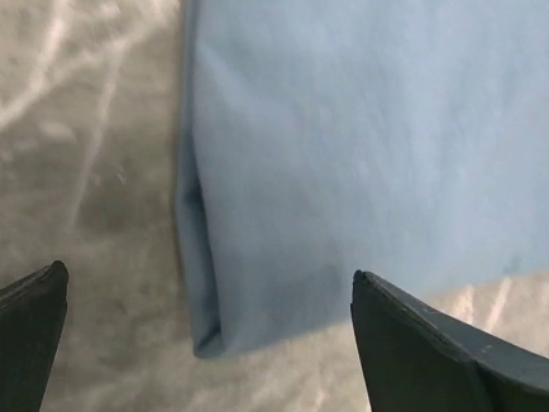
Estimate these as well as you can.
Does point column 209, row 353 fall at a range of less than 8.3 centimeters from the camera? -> no
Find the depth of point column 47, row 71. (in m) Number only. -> 0.138
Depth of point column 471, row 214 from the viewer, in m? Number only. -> 0.264
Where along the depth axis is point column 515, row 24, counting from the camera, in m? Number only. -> 0.268
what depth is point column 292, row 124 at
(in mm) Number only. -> 185
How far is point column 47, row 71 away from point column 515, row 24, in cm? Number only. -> 23.5
